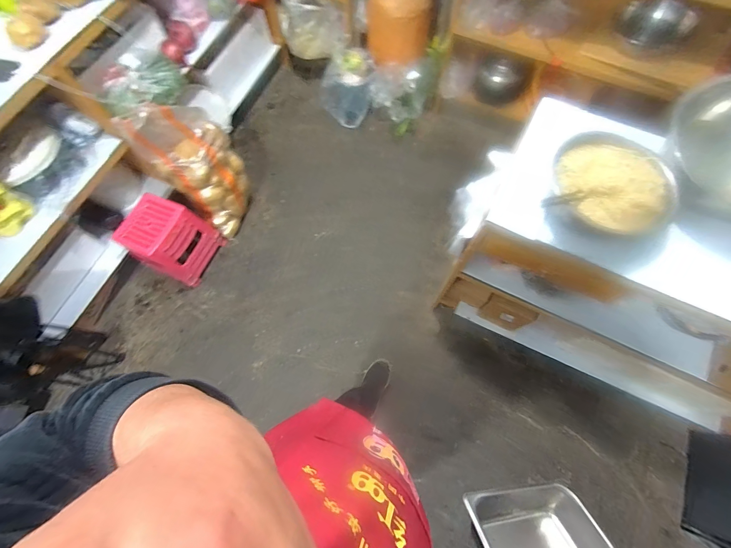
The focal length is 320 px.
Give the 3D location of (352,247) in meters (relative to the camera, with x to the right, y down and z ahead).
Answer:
(-0.064, -0.129, 1.609)

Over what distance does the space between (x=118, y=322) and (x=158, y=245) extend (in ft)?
1.873

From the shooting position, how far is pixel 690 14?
118.6 cm

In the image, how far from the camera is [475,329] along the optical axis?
1.399 metres

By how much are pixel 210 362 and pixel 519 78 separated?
193.7cm

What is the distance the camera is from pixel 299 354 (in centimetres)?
142.3

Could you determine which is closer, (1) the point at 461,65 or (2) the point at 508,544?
(2) the point at 508,544

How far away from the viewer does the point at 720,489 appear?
3.827 ft

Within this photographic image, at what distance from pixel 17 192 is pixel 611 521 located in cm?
241.3

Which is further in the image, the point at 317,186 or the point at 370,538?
the point at 317,186

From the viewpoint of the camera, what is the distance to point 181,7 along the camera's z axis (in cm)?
141.8

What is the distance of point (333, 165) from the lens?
5.857ft

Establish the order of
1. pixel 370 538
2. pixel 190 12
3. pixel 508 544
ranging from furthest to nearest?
pixel 190 12 > pixel 508 544 > pixel 370 538

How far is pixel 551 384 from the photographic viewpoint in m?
1.325

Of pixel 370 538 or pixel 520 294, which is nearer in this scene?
pixel 370 538

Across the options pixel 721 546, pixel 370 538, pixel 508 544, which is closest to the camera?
pixel 370 538

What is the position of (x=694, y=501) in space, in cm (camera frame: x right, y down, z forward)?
(127.6, 88.6, 125.5)

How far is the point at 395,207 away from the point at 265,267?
748 mm

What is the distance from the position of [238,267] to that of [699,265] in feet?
5.150

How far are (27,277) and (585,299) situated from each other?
184.2cm

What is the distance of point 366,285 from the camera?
1.509 m

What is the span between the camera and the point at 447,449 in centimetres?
130.6

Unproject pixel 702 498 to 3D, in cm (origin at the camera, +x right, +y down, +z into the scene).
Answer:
(127.5, 85.0, 122.2)
